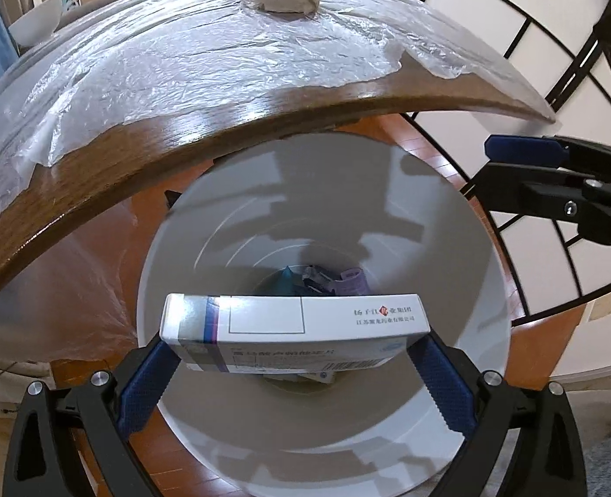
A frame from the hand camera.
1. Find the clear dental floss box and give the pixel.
No clear dental floss box in view, so I can't say.
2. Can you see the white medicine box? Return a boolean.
true
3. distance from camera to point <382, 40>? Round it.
I'd say 5in.
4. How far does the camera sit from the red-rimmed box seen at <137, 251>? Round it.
I can't tell, because I don't see any red-rimmed box.
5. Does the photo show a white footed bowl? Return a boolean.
false
